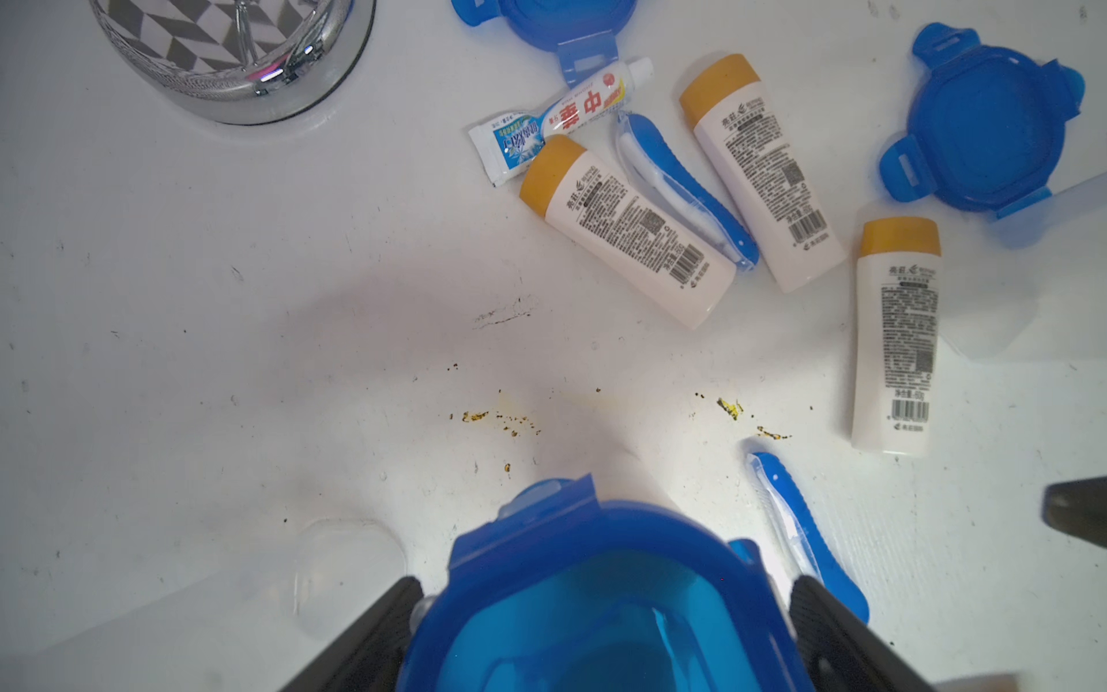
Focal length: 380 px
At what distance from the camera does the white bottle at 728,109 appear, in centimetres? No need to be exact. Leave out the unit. 21
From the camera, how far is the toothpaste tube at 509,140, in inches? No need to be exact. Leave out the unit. 9
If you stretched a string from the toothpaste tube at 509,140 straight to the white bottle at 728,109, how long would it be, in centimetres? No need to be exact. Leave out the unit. 12
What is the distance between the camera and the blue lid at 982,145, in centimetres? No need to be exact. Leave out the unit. 22
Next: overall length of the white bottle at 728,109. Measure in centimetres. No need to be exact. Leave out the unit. 12
